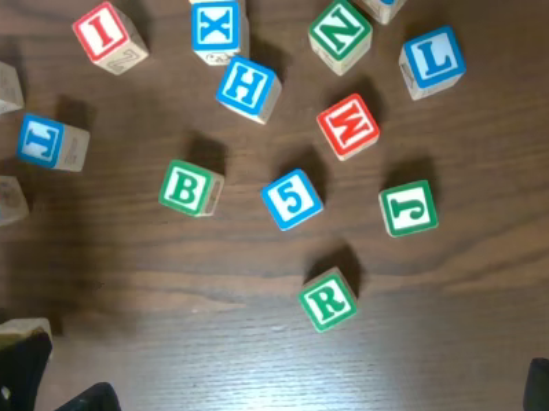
[request] From the camera's viewpoint, should the green-lettered cube at pixel column 191, row 184 be moved left or right to close the sideways gap to the blue block at pixel column 292, row 200?
[reply] right
[request] Knock the blue block at pixel column 292, row 200 into the green-lettered cube at pixel column 191, row 184: which way does the green-lettered cube at pixel column 191, row 184 go on camera, right or left?
[reply] left
[request] Cropping slivers off the image's upper edge, which object is lost sooner, the blue block at pixel column 292, row 200 or the green block at pixel column 329, row 303?
[reply] the blue block
